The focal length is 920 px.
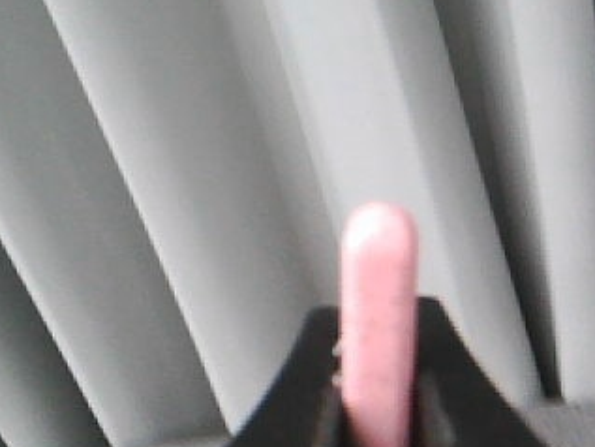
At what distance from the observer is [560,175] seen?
0.43m

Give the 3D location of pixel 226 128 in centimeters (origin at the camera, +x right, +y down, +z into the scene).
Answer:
(-3.7, -4.9, 47.7)

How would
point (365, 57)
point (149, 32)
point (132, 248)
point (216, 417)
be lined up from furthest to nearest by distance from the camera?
1. point (216, 417)
2. point (132, 248)
3. point (149, 32)
4. point (365, 57)

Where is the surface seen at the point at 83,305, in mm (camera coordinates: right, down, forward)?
(-122, 46, 553)

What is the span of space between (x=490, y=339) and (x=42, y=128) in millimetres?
262

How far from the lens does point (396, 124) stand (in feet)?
1.40

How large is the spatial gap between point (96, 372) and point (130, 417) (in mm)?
40

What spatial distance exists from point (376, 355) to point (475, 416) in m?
0.01

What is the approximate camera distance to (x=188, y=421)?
1.985 feet

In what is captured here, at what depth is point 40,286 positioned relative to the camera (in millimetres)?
540

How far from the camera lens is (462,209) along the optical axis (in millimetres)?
449

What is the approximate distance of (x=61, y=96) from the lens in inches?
19.43

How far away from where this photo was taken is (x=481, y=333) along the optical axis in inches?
19.19

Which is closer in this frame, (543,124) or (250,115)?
(543,124)

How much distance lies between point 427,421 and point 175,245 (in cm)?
41.5

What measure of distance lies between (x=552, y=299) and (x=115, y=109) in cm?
24.1

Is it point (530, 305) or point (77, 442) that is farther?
point (77, 442)

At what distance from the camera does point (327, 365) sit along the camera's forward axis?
0.10m

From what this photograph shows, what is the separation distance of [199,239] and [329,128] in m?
0.10

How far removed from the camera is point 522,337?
500 millimetres

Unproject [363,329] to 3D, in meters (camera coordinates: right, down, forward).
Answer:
(0.006, 0.010, 0.090)

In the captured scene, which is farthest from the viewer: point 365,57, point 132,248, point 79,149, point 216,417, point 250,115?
point 216,417

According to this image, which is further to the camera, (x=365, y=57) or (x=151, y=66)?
(x=151, y=66)
